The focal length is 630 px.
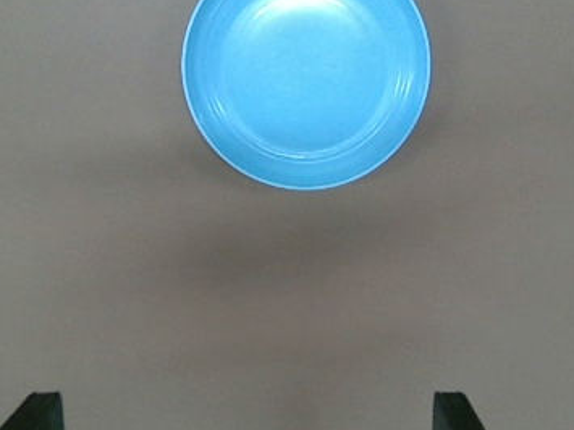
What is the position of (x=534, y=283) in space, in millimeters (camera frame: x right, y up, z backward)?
(228, -63, -580)

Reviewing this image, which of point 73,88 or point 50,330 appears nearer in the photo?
point 73,88

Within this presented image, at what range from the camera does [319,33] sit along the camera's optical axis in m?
0.50

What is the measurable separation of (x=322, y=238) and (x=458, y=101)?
0.17 metres

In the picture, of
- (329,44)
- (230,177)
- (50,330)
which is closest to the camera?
(329,44)

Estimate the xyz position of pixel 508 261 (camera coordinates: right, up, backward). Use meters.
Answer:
(0.201, -0.041, -0.572)

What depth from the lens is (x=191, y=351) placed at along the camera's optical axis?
59.4cm

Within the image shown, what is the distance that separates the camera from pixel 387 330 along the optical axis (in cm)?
59.2

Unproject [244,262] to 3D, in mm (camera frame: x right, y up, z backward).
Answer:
(-38, -42, -566)

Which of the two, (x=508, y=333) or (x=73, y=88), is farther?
(x=508, y=333)

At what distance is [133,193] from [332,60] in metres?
0.20

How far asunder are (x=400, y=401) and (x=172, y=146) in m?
0.33

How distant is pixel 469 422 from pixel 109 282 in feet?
1.57

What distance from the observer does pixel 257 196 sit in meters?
0.55

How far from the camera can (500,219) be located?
1.833 feet

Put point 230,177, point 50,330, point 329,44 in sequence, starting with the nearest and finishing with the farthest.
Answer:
1. point 329,44
2. point 230,177
3. point 50,330

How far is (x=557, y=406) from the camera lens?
0.62 metres

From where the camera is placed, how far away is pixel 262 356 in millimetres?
597

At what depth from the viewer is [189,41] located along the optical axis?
48.2cm

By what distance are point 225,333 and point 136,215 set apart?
0.451 feet

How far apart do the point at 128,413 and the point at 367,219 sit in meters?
0.30

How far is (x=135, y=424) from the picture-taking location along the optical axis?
0.62 m

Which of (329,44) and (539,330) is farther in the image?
(539,330)
